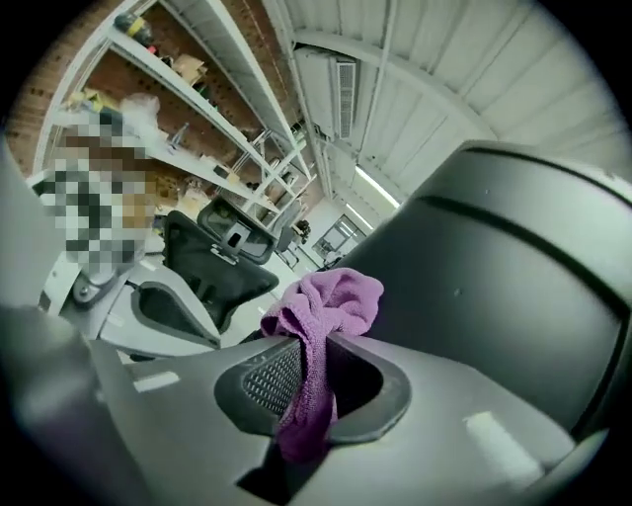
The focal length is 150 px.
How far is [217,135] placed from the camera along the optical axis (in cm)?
123.1

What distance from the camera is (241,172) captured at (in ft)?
6.316

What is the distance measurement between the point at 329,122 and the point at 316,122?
0.334m

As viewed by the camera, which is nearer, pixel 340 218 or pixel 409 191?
pixel 409 191

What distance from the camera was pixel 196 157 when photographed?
3.527 ft

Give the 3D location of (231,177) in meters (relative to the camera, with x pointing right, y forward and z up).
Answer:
(-0.884, 1.343, 0.815)

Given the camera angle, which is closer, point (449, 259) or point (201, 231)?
point (449, 259)

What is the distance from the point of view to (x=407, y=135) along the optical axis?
4.392 feet

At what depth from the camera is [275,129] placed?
1442 mm

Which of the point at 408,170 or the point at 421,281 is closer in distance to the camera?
the point at 421,281

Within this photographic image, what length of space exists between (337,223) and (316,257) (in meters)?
1.161

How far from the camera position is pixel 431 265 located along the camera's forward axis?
0.358 ft

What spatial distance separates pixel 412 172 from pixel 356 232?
2398 millimetres

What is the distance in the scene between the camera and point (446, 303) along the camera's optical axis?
84 millimetres

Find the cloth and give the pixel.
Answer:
(326, 306)

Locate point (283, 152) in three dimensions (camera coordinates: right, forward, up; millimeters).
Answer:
(-544, 2220, 1739)

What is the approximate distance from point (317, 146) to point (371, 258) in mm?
3149

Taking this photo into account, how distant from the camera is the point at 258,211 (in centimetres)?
292.4
